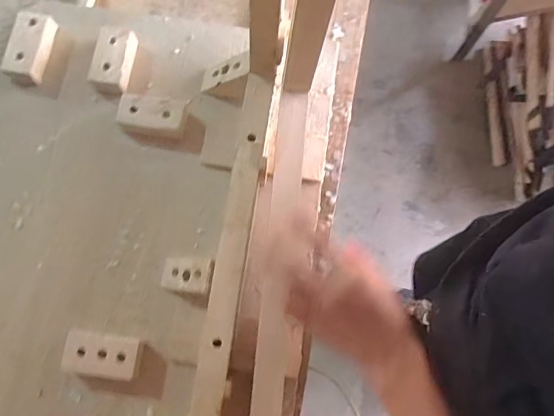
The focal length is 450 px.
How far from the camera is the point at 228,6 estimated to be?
63.9cm

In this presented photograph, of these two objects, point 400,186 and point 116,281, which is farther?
point 400,186

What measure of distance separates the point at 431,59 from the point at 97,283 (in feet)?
4.67

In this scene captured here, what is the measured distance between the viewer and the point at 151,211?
0.53 metres

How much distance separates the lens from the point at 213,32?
586 mm

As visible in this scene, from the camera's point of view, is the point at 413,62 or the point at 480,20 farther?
the point at 413,62

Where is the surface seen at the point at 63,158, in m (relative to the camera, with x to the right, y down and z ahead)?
(-0.259, -0.060, 0.543)

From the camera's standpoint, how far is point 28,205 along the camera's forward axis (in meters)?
0.53

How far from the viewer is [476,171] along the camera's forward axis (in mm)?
1414

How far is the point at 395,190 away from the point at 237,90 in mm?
962

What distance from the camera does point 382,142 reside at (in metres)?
1.48

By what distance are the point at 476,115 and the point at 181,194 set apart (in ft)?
4.10

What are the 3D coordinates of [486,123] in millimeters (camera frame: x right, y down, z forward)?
(681, -275, 1467)

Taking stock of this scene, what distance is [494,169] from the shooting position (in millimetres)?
1410

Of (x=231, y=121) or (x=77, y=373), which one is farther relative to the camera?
(x=231, y=121)

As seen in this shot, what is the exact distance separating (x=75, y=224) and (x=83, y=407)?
0.663ft

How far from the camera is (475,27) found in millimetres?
1447

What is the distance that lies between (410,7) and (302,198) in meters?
1.40

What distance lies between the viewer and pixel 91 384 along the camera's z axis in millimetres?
475

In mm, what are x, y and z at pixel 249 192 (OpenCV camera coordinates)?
(-29, -16, 473)

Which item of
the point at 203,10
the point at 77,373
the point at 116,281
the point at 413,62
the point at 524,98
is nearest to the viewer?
the point at 77,373

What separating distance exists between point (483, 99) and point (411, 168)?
1.112ft

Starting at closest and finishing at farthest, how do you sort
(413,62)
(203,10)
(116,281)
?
(116,281)
(203,10)
(413,62)
